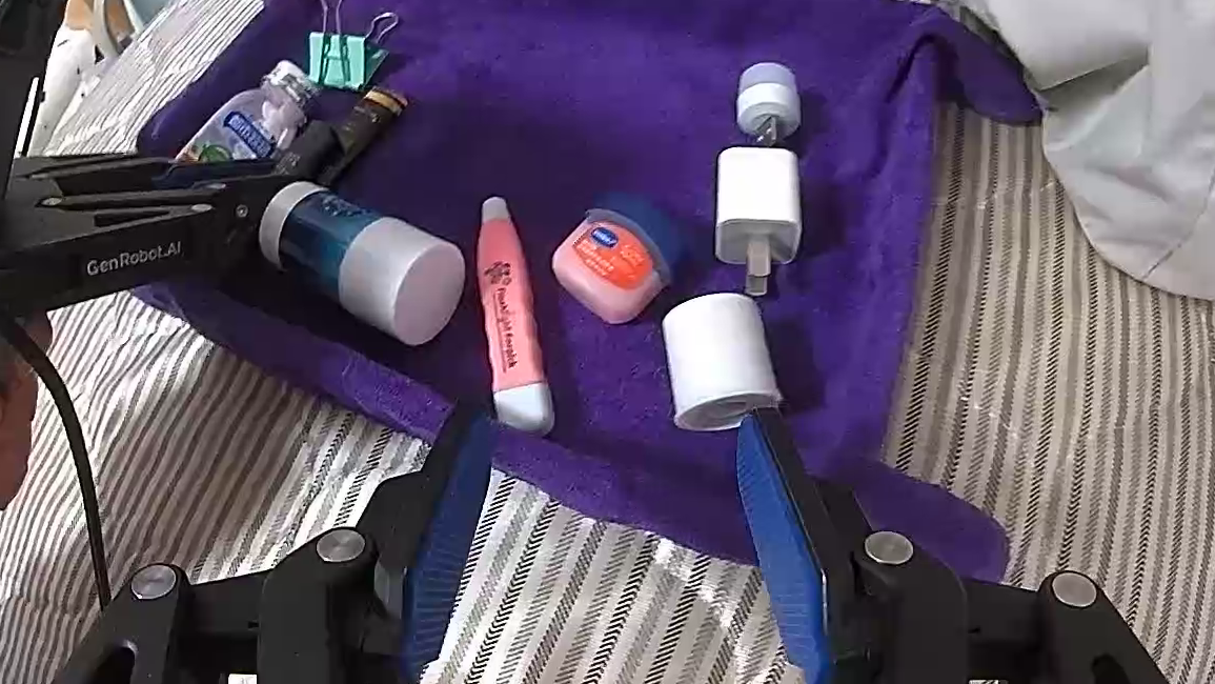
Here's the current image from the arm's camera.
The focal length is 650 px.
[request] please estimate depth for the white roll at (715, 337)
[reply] 17.2 cm
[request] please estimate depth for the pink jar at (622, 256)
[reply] 20.0 cm
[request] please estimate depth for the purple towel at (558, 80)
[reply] 27.2 cm
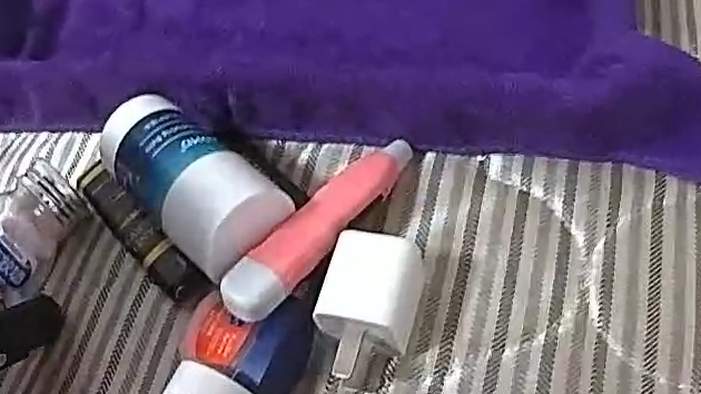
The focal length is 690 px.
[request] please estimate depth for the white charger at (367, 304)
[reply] 19.4 cm
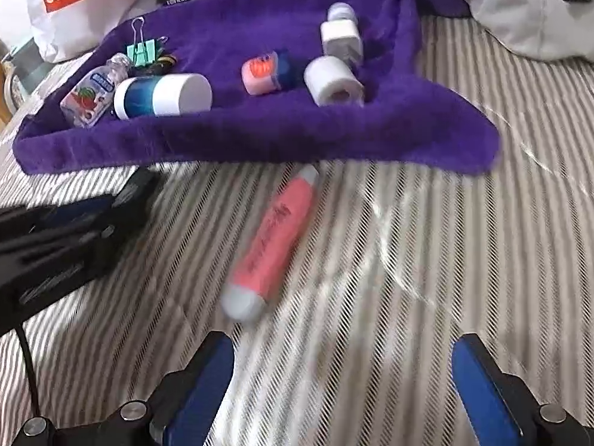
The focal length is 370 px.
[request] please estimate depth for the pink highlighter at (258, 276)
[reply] 16.0 cm
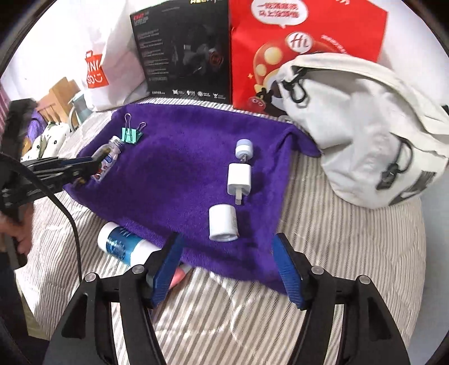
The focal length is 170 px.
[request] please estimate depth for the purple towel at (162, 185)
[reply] 22.1 cm
